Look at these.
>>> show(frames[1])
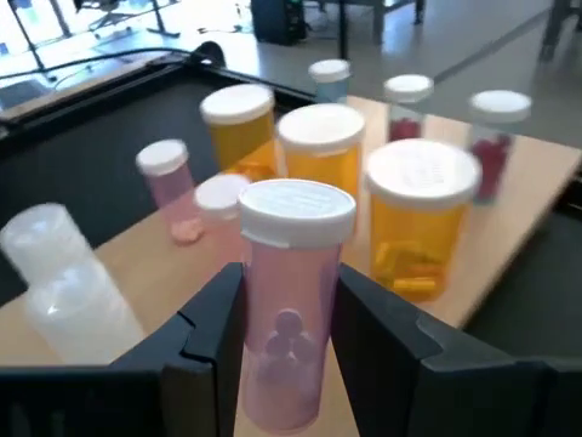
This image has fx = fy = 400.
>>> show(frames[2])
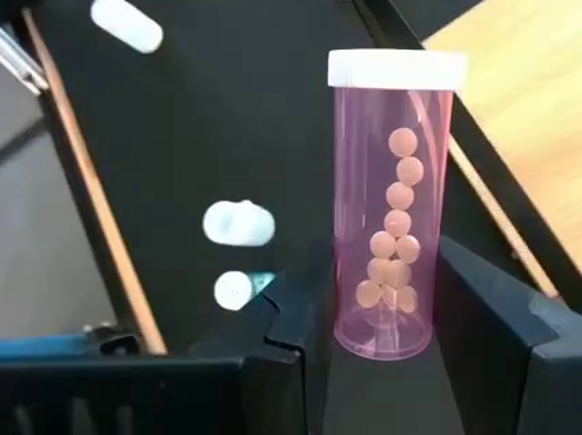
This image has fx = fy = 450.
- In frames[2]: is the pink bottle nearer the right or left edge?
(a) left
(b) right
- (b)
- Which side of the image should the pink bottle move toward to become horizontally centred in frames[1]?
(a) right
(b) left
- (a)
